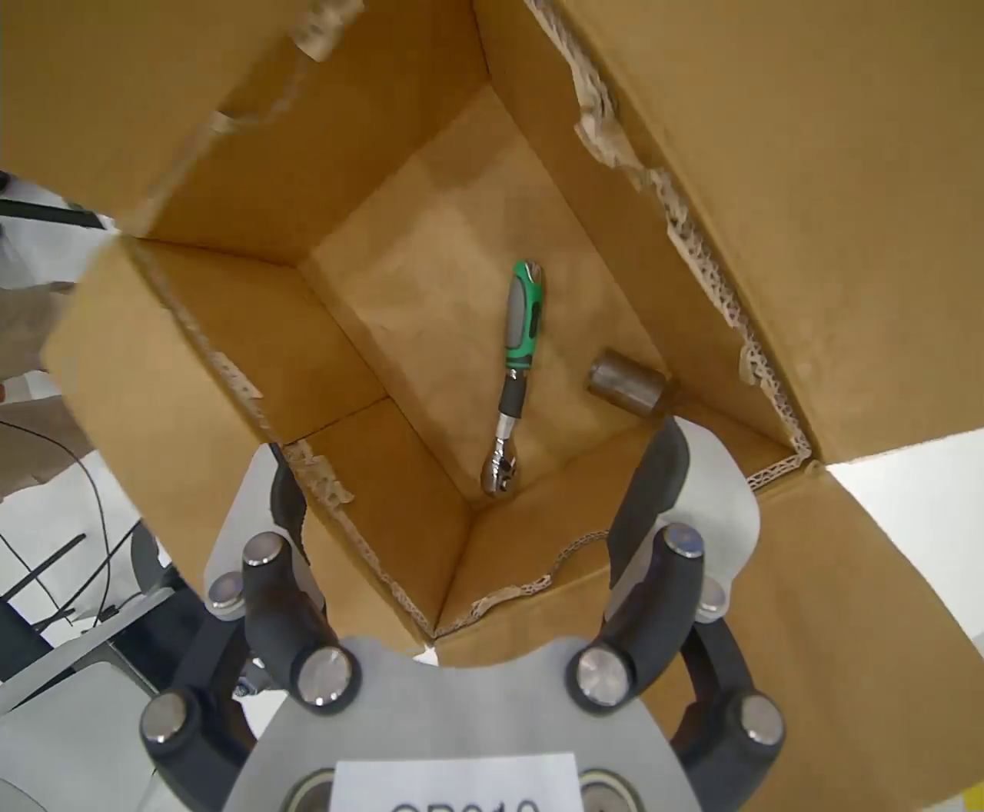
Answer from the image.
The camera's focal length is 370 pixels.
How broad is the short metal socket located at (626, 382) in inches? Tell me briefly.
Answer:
The real width of the short metal socket located at (626, 382) is roughly 1.5 inches.
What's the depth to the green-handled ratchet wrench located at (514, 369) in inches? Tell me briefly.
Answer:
The depth of the green-handled ratchet wrench located at (514, 369) is 12.1 inches.
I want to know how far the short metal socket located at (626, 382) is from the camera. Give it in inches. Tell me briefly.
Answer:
From the lens, the short metal socket located at (626, 382) is about 11.1 inches away.
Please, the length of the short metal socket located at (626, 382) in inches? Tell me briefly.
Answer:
Judging from the image, the short metal socket located at (626, 382) is about 2.2 inches long.
